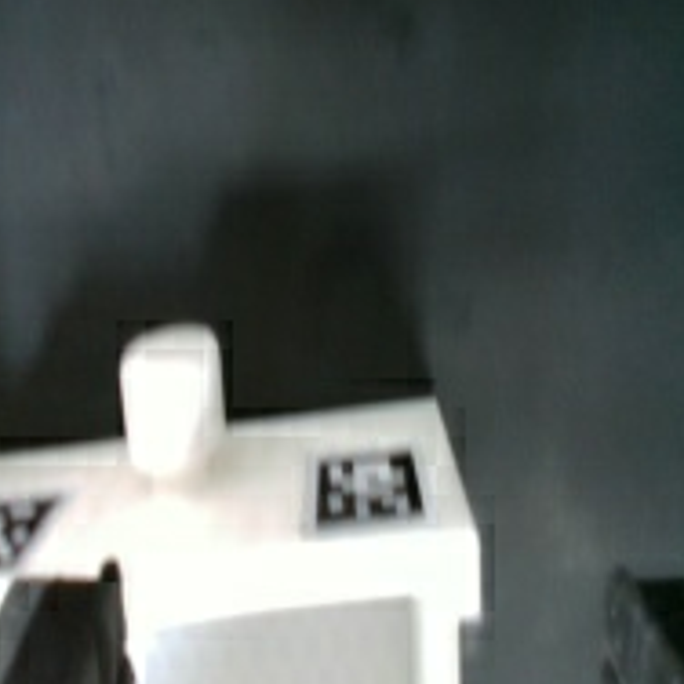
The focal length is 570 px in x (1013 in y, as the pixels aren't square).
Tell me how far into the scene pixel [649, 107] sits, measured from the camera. Approximately 12.8 centimetres.
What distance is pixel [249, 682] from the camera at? About 14.9 centimetres from the camera.
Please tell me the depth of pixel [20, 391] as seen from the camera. The depth is 13.8 centimetres.
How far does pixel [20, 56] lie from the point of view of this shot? 12.5 centimetres from the camera.
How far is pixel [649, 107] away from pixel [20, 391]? It comes to 15.0 centimetres.
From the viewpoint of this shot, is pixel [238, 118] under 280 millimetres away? yes
